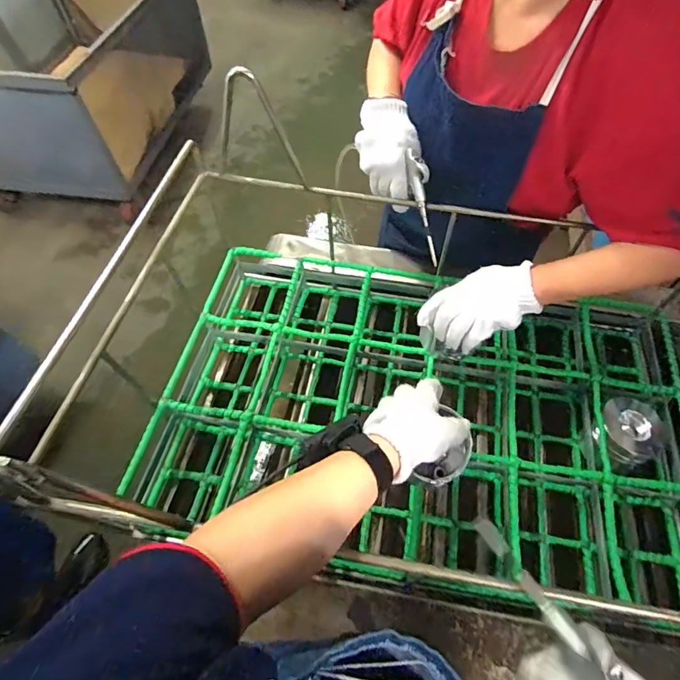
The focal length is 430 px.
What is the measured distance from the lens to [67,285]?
6.060 ft

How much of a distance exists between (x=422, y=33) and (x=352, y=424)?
52.3cm

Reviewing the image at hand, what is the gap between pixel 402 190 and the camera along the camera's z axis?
0.64 metres

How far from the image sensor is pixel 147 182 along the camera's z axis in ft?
6.25

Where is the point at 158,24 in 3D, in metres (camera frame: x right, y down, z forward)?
(-0.779, -1.377, 1.833)

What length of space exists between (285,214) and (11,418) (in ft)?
6.90

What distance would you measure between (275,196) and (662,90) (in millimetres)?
2102

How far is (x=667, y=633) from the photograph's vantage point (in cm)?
59.1

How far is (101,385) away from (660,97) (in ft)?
5.45

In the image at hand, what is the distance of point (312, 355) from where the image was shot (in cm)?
82.8

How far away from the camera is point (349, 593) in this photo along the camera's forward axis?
60.4cm

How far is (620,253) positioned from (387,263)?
467 mm

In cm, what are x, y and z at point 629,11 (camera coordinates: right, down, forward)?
(29.9, -33.9, 39.2)

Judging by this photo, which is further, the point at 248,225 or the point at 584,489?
the point at 248,225

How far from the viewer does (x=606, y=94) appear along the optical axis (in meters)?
0.45

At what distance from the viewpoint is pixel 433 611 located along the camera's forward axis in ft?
1.96

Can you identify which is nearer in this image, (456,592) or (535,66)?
(535,66)

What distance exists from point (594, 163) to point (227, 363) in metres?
0.68

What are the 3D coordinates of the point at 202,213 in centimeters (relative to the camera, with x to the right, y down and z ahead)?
(-68.3, -65.1, 219.7)

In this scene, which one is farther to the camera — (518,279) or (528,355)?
(528,355)

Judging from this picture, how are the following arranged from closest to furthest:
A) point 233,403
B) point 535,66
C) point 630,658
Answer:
point 535,66, point 630,658, point 233,403

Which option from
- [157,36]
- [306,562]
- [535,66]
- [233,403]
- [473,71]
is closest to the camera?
[306,562]

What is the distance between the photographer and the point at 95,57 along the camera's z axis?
58.91 inches
